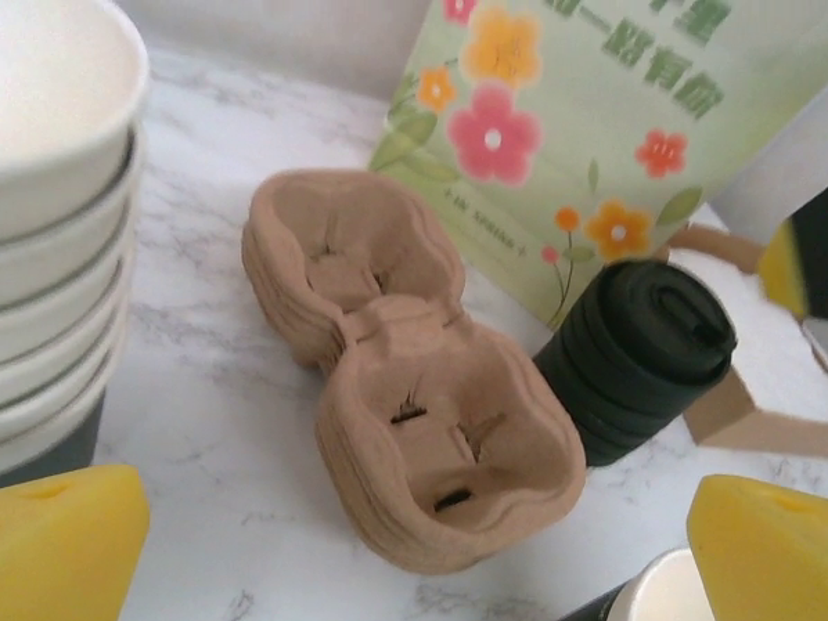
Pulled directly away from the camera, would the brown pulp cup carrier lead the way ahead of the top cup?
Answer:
Yes.
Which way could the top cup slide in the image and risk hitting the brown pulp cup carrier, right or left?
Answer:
Right.
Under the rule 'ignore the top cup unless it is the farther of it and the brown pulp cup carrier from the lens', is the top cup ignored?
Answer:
Yes.
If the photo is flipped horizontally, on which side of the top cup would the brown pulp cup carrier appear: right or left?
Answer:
Left.
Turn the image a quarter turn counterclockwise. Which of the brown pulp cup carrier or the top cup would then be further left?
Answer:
The top cup.
